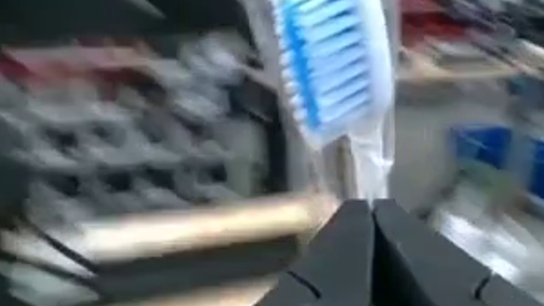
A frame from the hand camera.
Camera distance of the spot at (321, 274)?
0.07 metres

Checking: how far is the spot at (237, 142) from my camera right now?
2.26 metres

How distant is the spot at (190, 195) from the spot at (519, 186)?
1.72 metres

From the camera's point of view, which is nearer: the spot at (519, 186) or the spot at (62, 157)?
the spot at (62, 157)

